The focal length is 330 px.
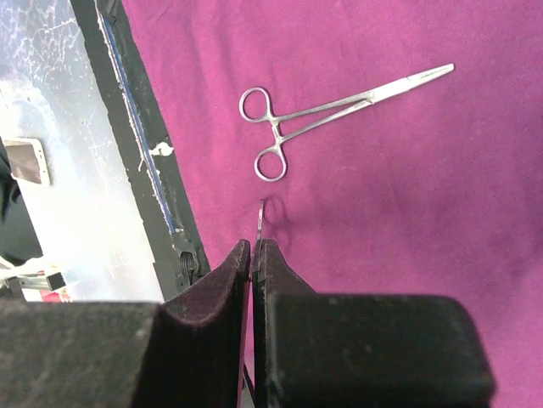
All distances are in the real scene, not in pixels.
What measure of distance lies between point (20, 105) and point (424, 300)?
2.316 ft

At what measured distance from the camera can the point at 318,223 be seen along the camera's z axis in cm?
22.9

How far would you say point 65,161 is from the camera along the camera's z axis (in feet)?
1.616

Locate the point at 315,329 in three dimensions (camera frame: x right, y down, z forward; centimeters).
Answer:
(0.4, 1.2, 3.2)

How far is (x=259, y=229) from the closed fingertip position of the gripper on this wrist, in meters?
0.112

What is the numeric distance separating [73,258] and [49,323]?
2.119 feet

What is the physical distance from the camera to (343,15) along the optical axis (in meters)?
0.183

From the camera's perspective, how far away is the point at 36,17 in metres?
0.431

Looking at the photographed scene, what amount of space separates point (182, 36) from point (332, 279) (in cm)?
22.0

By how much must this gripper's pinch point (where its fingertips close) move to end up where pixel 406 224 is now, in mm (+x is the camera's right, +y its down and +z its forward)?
(85, -7, 42)

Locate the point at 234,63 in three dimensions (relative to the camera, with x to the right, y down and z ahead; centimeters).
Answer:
(-2.7, -10.3, 23.9)

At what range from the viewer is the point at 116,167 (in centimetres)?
39.3

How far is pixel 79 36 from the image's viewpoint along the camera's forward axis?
1.214 ft

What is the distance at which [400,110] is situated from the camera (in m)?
0.177

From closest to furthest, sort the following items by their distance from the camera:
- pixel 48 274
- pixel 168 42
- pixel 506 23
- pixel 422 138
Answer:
pixel 506 23 → pixel 422 138 → pixel 168 42 → pixel 48 274

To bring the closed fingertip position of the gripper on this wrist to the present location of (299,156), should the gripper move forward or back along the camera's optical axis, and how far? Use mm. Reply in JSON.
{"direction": "forward", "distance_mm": 76}

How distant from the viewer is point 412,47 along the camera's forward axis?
0.543 ft

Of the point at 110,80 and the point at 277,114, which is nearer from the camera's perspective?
the point at 277,114

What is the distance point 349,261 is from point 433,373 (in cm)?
19.7

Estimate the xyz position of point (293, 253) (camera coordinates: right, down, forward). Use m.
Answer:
(0.016, 0.035, 0.250)

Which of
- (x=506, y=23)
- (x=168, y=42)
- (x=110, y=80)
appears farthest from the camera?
(x=110, y=80)

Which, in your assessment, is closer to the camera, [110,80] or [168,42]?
[168,42]

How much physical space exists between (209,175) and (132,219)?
167 millimetres

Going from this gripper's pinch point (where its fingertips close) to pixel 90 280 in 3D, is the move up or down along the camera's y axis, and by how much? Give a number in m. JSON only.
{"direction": "down", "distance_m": 0.107}

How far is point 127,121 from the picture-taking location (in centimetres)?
34.9

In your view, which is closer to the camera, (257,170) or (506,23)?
(506,23)

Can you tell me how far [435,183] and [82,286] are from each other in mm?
611
